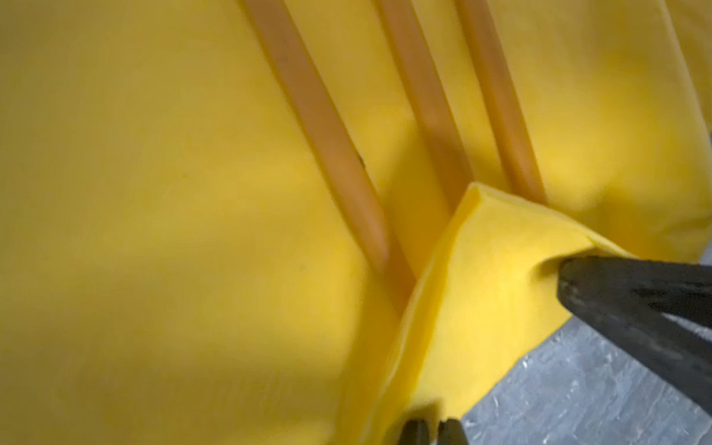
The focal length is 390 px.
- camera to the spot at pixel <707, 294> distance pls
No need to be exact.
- 3 inches
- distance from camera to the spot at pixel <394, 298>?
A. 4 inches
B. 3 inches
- A
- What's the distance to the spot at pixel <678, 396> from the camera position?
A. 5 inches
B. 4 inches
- A
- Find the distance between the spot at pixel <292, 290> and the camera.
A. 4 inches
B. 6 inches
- A
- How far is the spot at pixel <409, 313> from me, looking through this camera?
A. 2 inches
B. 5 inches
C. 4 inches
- C
